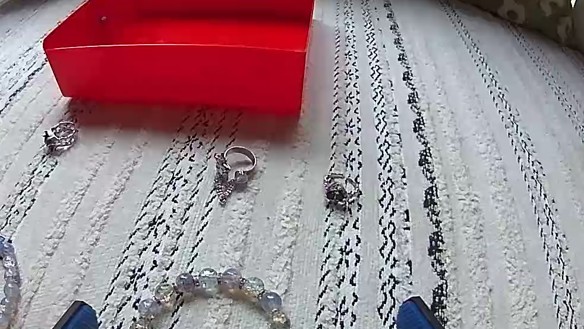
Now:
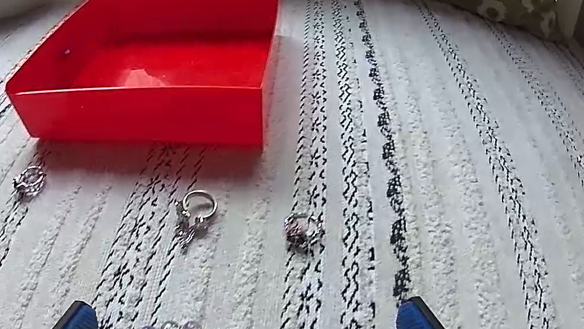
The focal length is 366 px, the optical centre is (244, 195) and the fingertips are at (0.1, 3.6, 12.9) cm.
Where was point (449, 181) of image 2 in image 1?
[475, 157]
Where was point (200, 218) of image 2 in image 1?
[240, 172]
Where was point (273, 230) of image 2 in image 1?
[311, 188]
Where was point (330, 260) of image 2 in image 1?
[367, 219]
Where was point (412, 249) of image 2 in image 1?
[444, 214]
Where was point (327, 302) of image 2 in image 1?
[366, 258]
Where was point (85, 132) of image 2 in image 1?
[121, 90]
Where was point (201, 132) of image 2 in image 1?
[240, 95]
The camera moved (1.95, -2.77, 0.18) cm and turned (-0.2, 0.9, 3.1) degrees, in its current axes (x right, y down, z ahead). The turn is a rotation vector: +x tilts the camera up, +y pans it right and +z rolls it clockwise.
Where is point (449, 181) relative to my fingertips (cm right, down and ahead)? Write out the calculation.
Match in image 1: (475, 157)
Lens distortion: too large to triangulate
Depth by eye ~ 22.6 cm
Right of the camera ~ 14.2 cm
Down from the camera ~ -0.9 cm
From the fingertips = (right, down, depth) - fingertips = (14.2, -0.9, 22.6) - (0.1, 3.6, 12.9) = (14.1, -4.5, 9.7) cm
Between the fingers? no
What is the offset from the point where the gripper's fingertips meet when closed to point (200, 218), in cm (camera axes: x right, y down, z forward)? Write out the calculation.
Match in image 1: (240, 172)
Lens distortion: small
With the camera's turn undone = (240, 172) rotated by (0.2, -0.9, -3.1) degrees = (233, 171)
Disparity in y = 171 - 218 = -47 px
Pixels from centre = 171 - 195 = -24 px
Depth = (focal length * move down - pixels from centre * move ahead) / disparity = (366 * (-2.77) - (-24) * 0.18) / (-47) = (-1013.82 - (-4.32)) / (-47) = -1009.5 / (-47) = 21.5 cm
Right of the camera = (x - centre x) * depth / focal length = (200 - 244) * 21.5 / 366 = -2.6 cm
Down from the camera = (y - centre y) * depth / focal length = (218 - 195) * 21.5 / 366 = 1.4 cm
From the fingertips = (right, down, depth) - fingertips = (-2.6, 1.4, 21.5) - (0.1, 3.6, 12.9) = (-2.7, -2.2, 8.6) cm
Between the fingers? no
